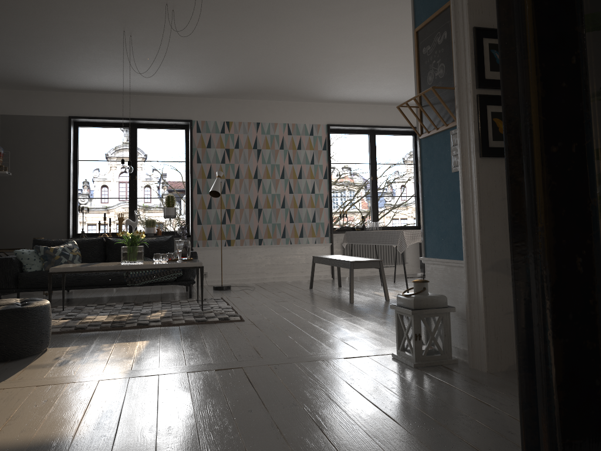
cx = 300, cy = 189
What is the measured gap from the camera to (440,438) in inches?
76.9

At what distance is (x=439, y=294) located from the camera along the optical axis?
10.2ft

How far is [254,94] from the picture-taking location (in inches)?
325

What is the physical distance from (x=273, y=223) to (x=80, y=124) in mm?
3388

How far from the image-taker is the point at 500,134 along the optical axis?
295 cm

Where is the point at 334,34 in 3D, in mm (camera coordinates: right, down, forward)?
(388, -1750, 5865)

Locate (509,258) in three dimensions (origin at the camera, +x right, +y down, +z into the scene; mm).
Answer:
(1172, 385, 2909)

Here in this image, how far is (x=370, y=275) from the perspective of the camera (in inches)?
360

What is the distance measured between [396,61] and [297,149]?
99.6 inches

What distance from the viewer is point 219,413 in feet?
7.47

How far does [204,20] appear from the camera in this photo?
5.38 m

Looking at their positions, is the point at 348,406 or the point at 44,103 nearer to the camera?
the point at 348,406

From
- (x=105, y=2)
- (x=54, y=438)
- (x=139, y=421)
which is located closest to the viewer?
(x=54, y=438)

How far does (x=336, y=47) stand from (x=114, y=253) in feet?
12.7

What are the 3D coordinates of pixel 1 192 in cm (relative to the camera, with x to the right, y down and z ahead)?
(-434, 3, 754)

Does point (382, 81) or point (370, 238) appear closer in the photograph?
point (370, 238)

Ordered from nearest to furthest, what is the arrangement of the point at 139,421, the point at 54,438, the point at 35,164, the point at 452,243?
the point at 54,438 → the point at 139,421 → the point at 452,243 → the point at 35,164

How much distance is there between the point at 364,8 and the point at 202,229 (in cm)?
447

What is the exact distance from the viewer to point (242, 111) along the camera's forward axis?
8.55 m

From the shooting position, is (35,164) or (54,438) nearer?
(54,438)

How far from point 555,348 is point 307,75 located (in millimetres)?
7085

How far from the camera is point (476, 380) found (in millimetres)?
2672

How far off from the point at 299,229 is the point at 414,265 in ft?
7.66
